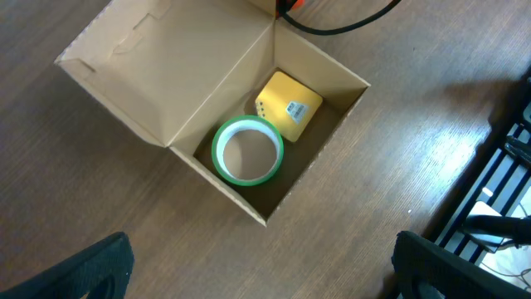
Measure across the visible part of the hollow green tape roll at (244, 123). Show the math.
Actual size ~ 9.0 cm
Edge pixels: (211, 150), (283, 150)
Size in pixels = 283 - 211 = 72 px
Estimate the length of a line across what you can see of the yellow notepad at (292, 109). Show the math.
Actual size ~ 8.0 cm
Edge pixels: (262, 90), (309, 121)
Size in pixels = sqrt((309 - 262)**2 + (121 - 90)**2) = 56 px
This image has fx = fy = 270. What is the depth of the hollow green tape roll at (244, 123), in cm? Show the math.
Distance = focal length * actual size / size in pixels = 270 * 9.0 / 72 = 33.8 cm
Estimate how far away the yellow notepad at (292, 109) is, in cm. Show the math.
Distance = focal length * actual size / size in pixels = 270 * 8.0 / 56 = 38.6 cm
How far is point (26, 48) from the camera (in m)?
0.417
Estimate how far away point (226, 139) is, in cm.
36.8
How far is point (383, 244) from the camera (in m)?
0.363
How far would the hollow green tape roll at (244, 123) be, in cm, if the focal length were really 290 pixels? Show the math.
Distance = focal length * actual size / size in pixels = 290 * 9.0 / 72 = 36.2 cm
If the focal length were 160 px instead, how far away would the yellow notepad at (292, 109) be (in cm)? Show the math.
Distance = focal length * actual size / size in pixels = 160 * 8.0 / 56 = 22.9 cm
